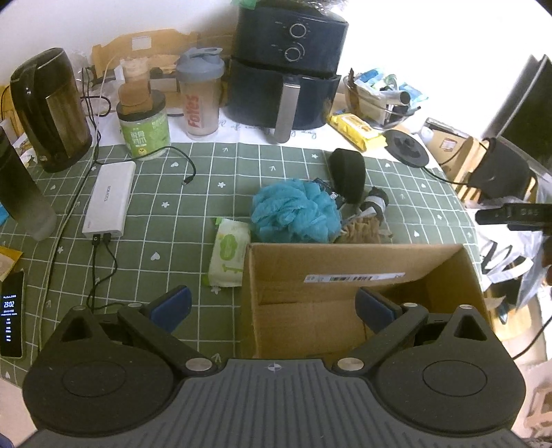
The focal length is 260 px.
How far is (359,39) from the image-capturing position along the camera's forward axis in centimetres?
65.4

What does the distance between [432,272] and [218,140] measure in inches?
18.71

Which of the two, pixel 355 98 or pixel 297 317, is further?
pixel 355 98

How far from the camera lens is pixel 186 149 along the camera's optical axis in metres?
0.49

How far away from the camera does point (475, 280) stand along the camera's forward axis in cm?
22.7

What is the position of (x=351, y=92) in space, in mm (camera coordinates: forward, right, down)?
(575, 201, -356)

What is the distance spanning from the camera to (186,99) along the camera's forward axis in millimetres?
424

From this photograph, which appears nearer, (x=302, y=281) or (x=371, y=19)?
(x=302, y=281)

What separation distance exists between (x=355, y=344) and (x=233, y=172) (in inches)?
14.44

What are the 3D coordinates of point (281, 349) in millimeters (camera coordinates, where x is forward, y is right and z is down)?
(311, 10, 157)

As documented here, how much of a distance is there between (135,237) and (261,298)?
0.757ft

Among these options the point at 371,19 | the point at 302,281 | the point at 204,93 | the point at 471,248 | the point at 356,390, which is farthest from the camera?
the point at 371,19

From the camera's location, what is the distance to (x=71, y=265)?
32.3 cm

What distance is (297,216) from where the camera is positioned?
32.9cm

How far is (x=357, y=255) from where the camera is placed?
0.778 ft

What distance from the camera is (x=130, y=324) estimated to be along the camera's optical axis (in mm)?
75

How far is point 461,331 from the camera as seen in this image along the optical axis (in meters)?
0.07

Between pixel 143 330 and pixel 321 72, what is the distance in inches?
22.23

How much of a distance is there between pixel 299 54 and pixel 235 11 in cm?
40.4

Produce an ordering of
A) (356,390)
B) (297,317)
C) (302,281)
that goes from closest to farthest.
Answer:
(356,390) → (302,281) → (297,317)

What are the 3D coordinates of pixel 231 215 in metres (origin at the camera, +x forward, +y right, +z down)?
(0.422, -0.070, -0.023)

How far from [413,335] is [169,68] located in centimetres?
82.3

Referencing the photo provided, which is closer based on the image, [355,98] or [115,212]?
[115,212]
